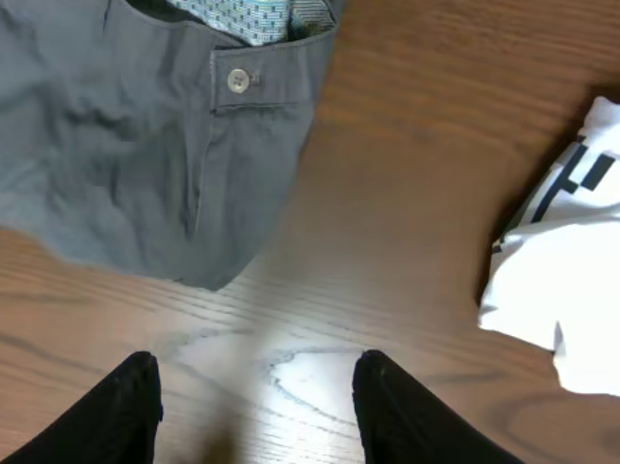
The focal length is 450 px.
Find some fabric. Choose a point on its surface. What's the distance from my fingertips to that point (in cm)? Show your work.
Where the fingertips would meet: pixel (252, 373), depth ≈ 9.5 cm
Fabric: pixel (592, 292), depth ≈ 34.5 cm
Forward = object depth - fingertip depth = 34.5 - 9.5 = 25.0 cm
Right of the fingertips ≈ 26.0 cm
Down from the fingertips ≈ 2.7 cm
Total distance = √(forward² + right² + down²) = √(25.0² + 26.0² + 2.7²) = 36.2 cm
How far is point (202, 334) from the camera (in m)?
0.404
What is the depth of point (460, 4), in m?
0.342
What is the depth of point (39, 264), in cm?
40.6
